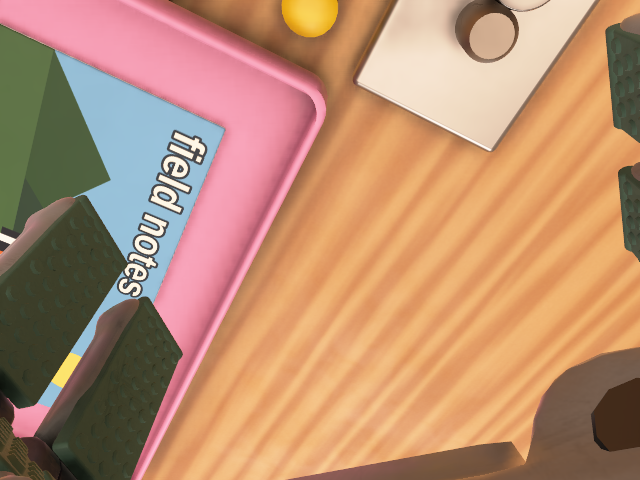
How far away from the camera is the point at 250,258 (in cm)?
33.8

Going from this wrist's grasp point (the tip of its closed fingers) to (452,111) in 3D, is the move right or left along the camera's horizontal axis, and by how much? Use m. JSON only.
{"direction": "right", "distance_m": 0.063}

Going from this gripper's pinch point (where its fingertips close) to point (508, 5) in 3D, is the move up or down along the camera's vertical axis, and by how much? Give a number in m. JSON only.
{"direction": "up", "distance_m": 0.103}

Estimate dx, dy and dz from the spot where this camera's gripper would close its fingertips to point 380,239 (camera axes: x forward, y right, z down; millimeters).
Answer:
(233, 31, 4)

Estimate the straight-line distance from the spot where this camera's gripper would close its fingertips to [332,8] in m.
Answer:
0.183

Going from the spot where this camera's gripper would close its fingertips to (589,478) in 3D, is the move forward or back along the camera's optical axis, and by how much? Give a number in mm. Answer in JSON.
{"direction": "back", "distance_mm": 96}

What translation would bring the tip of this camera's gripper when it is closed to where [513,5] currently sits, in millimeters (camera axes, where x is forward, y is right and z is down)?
(131, 81, -103)

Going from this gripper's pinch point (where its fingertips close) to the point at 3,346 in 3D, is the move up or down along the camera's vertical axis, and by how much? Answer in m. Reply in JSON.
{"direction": "down", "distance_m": 0.023}

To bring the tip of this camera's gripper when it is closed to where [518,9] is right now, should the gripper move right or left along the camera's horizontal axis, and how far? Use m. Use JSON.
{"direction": "right", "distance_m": 0.083}

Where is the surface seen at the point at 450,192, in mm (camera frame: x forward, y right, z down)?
(343, 79, -29)

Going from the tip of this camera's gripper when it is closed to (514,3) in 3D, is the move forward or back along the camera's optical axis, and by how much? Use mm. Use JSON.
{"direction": "forward", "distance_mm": 130}

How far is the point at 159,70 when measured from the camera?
308mm

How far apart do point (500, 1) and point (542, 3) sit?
0.019 meters

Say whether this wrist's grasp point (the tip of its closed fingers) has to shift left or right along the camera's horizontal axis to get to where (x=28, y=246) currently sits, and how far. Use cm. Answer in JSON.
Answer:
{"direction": "left", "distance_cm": 6.5}

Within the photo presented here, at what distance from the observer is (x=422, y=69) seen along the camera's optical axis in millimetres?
292

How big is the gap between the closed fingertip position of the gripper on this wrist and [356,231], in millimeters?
232

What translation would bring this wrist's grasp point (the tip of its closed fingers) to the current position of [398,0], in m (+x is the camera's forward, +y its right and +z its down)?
(0.147, 0.030, -0.112)

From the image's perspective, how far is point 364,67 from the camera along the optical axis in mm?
293
